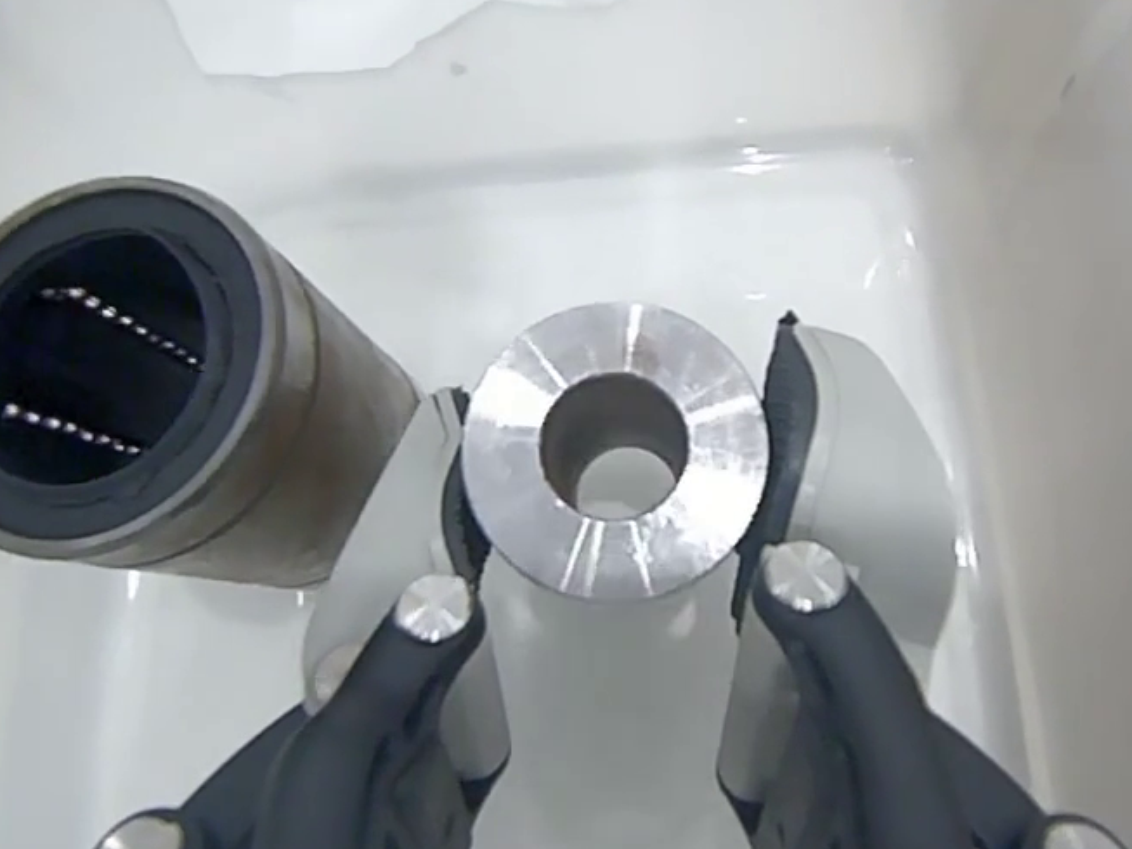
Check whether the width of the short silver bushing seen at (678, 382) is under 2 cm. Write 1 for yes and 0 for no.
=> 0
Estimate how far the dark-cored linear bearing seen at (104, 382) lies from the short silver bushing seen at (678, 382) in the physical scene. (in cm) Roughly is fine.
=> Looks like 9 cm.
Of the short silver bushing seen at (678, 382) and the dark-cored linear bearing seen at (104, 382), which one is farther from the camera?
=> The dark-cored linear bearing.
